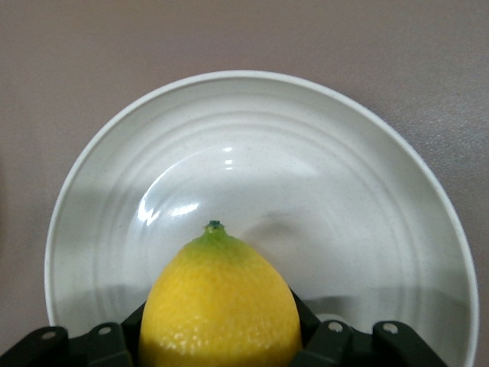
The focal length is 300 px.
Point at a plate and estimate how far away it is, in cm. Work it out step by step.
Pixel: (344, 199)
Opposite edges: (59, 195), (461, 227)
Size in pixels = sqrt((461 - 59)^2 + (227 - 195)^2) = 403 px
Actual size: about 18.6 cm
Distance = focal length * actual size / size in pixels = 300 * 18.6 / 403 = 13.8 cm
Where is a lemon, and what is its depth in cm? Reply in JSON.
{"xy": [221, 306], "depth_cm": 9.7}
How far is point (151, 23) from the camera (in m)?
0.167
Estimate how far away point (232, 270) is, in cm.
10.8
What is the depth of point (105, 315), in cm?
15.7
